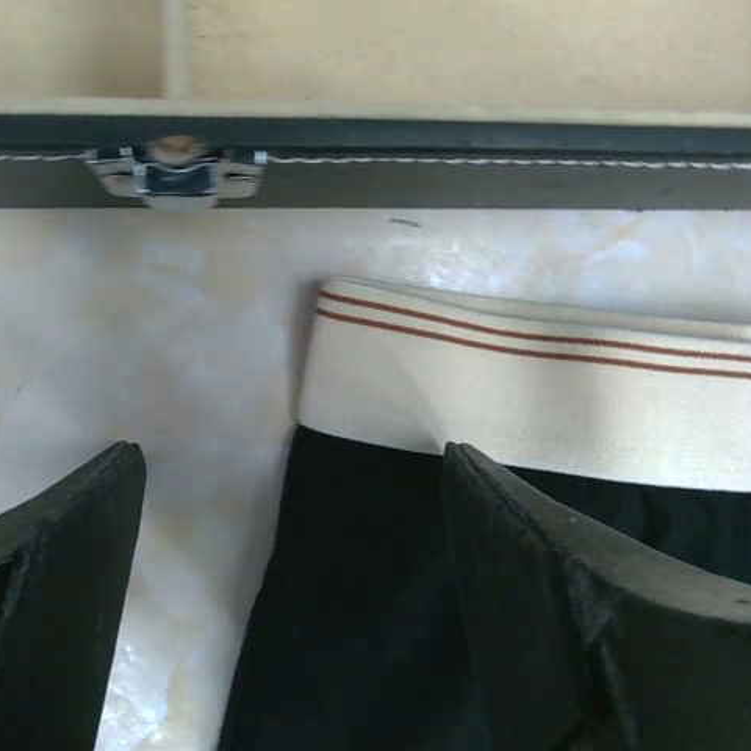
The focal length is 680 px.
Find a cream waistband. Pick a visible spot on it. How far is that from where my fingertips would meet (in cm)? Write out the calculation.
Where the fingertips would meet: pixel (291, 463), depth ≈ 14.9 cm
Cream waistband: pixel (618, 398), depth ≈ 15.6 cm
Forward = object depth - fingertip depth = 15.6 - 14.9 = 0.7 cm
Right of the fingertips ≈ 7.6 cm
Down from the fingertips ≈ -1.4 cm
Total distance = √(forward² + right² + down²) = √(0.7² + 7.6² + (-1.4)²) = 7.8 cm
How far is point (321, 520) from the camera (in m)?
0.157
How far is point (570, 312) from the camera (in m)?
0.164
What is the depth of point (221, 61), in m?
0.152
